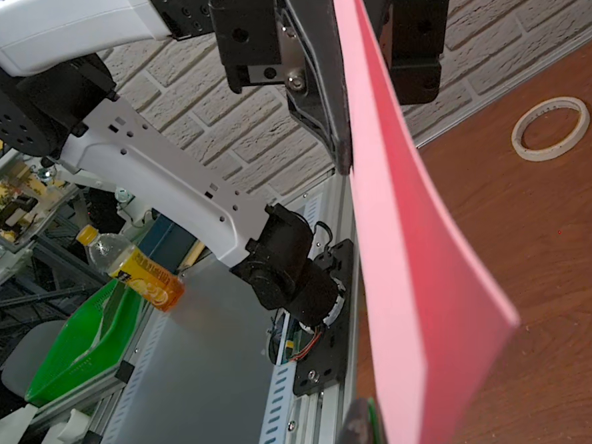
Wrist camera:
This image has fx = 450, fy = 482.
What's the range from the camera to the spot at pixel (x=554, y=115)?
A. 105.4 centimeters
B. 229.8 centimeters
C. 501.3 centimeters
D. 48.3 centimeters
D. 48.3 centimeters
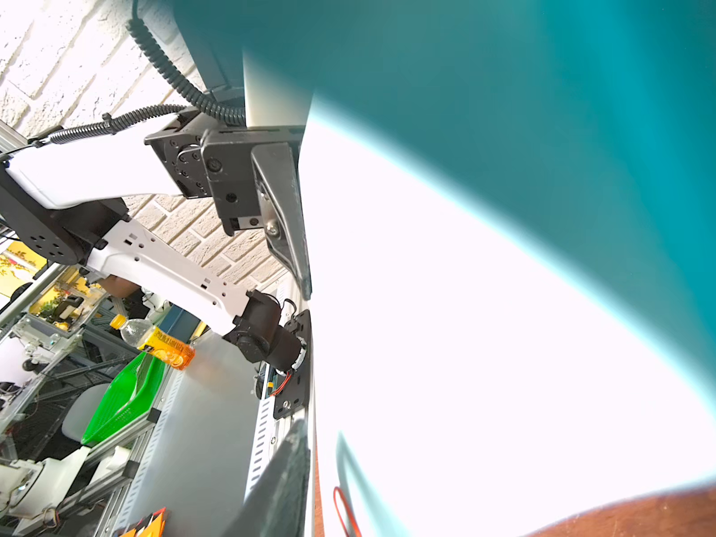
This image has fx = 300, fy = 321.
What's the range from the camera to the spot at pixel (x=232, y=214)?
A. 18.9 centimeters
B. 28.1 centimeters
A. 18.9 centimeters
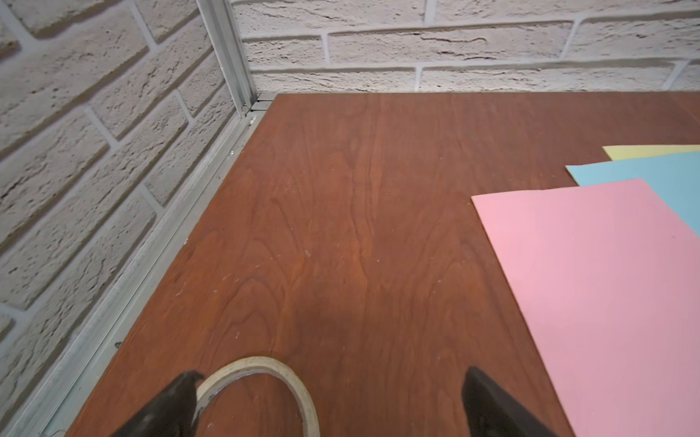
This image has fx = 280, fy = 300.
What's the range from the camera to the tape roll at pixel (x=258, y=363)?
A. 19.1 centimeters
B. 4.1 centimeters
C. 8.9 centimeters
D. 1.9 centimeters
A. 19.1 centimeters
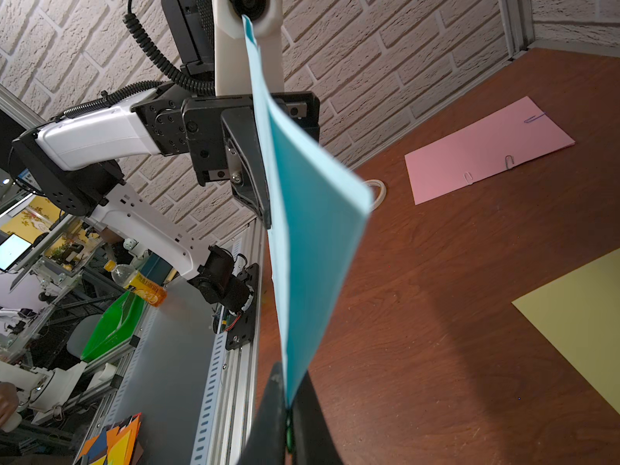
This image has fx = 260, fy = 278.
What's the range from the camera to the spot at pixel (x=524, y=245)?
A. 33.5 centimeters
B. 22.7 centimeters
A. 33.5 centimeters
